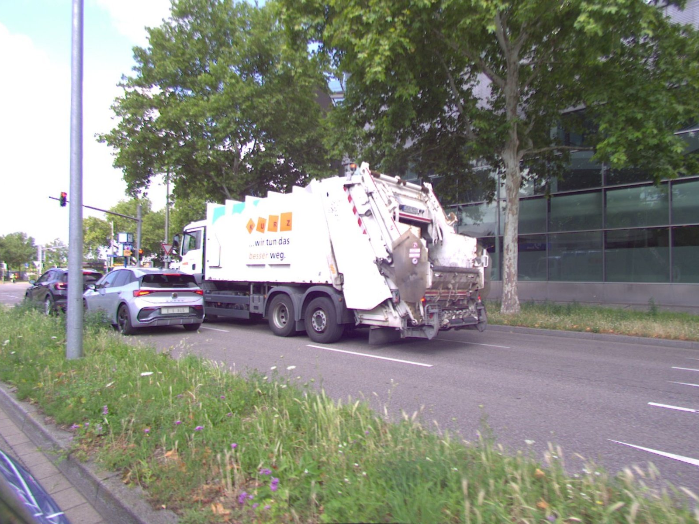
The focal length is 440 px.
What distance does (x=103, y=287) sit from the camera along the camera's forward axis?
12899 millimetres

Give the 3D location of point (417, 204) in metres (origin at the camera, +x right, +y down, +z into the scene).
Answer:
(1.20, -0.98, 7.60)

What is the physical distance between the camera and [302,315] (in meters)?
10.7

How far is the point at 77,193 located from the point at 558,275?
26.0 m

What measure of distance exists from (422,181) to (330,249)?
2528 millimetres

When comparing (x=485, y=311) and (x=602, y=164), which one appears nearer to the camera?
(x=485, y=311)

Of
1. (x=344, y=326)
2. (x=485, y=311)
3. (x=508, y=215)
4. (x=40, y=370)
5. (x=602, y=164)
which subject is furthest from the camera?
(x=602, y=164)

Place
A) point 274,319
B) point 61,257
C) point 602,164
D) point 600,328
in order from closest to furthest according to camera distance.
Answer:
point 274,319, point 600,328, point 602,164, point 61,257

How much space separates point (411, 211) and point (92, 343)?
5.41 metres

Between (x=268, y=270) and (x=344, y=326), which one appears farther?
(x=268, y=270)

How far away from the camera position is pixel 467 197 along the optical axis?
7.02 meters

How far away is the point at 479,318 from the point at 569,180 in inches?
311

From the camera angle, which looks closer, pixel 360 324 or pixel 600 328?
pixel 360 324

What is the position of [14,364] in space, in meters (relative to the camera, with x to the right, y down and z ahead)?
(-4.34, 1.30, 5.83)

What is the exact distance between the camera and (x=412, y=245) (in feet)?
24.9

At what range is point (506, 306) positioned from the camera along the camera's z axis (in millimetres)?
6488

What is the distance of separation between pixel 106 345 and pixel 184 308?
1.89 metres

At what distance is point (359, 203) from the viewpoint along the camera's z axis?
8.57 metres

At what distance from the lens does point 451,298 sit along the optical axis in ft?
23.1

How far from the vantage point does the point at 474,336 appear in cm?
694

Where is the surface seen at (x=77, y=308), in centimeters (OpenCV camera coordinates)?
(-758, 127, 1245)

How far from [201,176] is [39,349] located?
20812 mm

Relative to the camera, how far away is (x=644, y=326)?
37.5 ft
